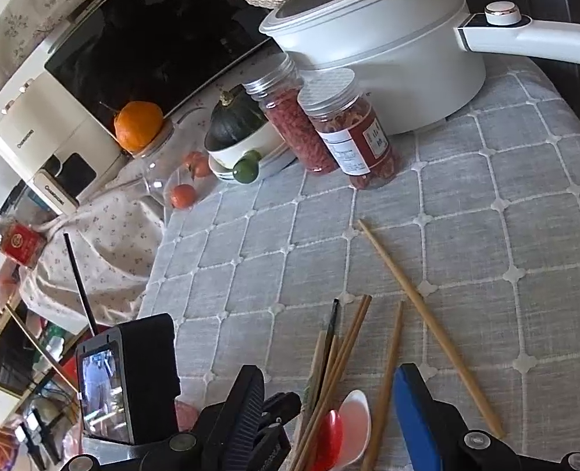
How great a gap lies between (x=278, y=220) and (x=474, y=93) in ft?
0.892

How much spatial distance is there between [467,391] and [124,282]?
72.6 cm

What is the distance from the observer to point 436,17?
27.5cm

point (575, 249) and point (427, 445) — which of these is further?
point (575, 249)

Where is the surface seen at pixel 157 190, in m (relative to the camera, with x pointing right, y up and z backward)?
(-0.215, 0.077, -0.555)

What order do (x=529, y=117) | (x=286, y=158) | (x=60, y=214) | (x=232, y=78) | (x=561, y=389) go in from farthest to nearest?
(x=60, y=214) > (x=232, y=78) > (x=286, y=158) > (x=529, y=117) > (x=561, y=389)

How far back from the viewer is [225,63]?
55.8cm

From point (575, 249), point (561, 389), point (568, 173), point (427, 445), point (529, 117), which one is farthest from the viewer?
point (529, 117)

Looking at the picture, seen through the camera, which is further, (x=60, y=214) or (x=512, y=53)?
(x=60, y=214)

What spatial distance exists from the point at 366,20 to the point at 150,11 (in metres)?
0.382

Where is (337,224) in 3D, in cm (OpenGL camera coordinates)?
(4.8, 1.1, -36.3)

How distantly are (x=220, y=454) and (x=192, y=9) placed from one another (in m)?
0.605

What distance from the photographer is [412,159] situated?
356 millimetres

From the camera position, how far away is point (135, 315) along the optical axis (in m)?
0.764

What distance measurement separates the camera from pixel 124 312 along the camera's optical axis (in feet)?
2.504

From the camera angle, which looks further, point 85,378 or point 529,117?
point 529,117

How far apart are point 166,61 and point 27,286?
2.044ft

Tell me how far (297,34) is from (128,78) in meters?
0.353

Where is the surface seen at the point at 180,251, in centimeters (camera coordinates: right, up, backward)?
(-15.9, -2.0, -50.4)

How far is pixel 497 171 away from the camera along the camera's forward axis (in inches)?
11.34

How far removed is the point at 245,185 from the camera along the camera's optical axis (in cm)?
51.0

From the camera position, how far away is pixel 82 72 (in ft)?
1.577

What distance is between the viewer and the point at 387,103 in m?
0.341
